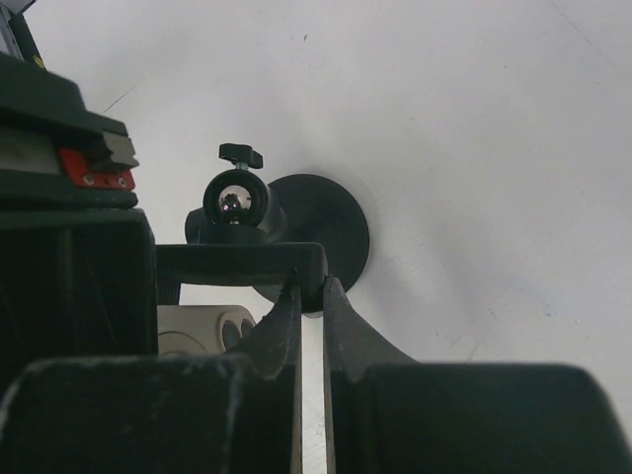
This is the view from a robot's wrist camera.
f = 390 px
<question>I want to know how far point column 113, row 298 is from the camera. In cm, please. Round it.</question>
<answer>Its depth is about 9 cm.</answer>
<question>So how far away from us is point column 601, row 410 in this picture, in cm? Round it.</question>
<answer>Roughly 3 cm.</answer>
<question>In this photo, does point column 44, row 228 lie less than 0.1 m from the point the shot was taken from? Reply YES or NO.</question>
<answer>YES</answer>
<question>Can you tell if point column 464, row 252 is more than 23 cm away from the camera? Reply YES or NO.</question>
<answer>YES</answer>
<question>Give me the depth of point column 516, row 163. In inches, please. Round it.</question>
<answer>It's about 12 in away.</answer>
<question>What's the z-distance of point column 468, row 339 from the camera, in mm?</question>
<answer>291 mm from the camera.</answer>
